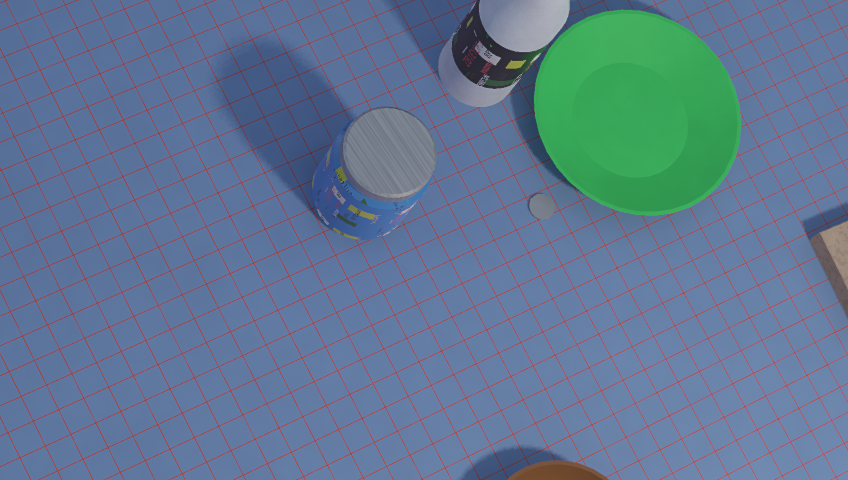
**Question:** What's the depth of the plate at (x=637, y=112) in this frame? Give it in metres. Format: JSON
**Answer:** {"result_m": 1.86}

**Question:** From the camera, how far is the jar at (x=374, y=173)? Give it in metres. Format: JSON
**Answer:** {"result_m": 1.68}

**Question:** I'm checking: the coin at (x=541, y=206) further than 1.3m from the camera? Format: JSON
**Answer:** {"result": true}

